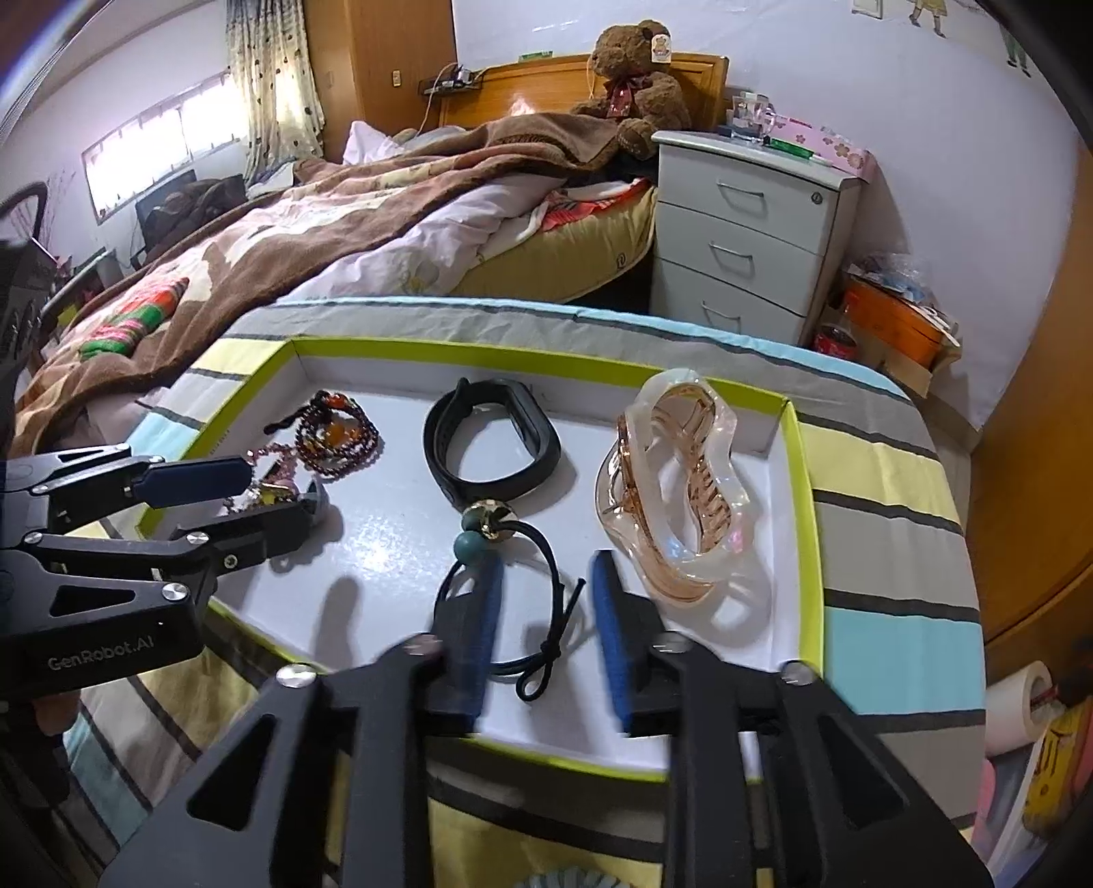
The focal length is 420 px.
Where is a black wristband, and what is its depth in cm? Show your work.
Location: (514, 396)
Edges: (431, 474), (540, 406)
Size in pixels = sqrt((540 - 431)**2 + (474 - 406)**2) = 128 px
Physical size ~ 5.4 cm
Distance from the camera = focal length * physical size / size in pixels = 420 * 5.4 / 128 = 17.7 cm
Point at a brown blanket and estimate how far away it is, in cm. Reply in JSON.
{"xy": [274, 242], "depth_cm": 59.0}
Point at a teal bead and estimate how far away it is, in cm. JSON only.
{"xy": [468, 547], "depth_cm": 14.5}
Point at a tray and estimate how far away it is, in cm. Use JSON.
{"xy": [358, 587], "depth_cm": 14.8}
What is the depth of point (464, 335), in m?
0.256
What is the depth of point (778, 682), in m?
0.065
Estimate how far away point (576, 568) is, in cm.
15.1
